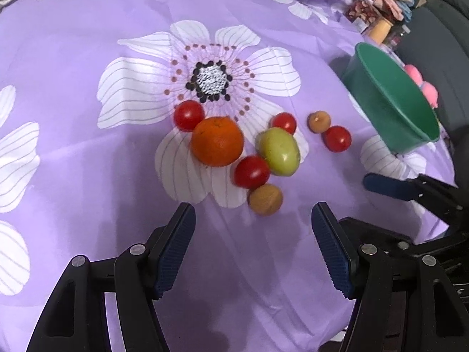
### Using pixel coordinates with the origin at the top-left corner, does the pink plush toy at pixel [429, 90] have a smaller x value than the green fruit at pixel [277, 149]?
No.

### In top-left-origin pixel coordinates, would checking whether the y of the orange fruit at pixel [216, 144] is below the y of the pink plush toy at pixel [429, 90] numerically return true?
No.

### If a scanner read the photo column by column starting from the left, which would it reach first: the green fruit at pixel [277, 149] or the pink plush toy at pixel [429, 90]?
The green fruit.

